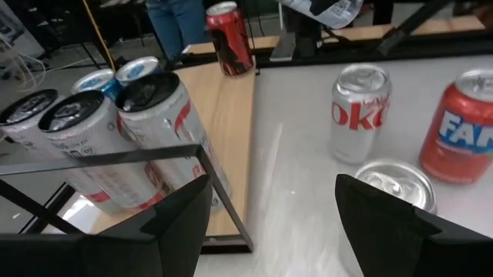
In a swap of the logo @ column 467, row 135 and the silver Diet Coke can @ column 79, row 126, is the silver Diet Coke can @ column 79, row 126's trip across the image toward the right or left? Right.
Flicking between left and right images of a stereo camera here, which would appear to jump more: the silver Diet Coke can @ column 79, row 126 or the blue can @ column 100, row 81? The silver Diet Coke can.
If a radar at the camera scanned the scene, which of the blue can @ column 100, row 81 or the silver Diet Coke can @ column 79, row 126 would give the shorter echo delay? The silver Diet Coke can.
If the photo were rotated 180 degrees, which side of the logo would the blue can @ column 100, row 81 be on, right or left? Right.
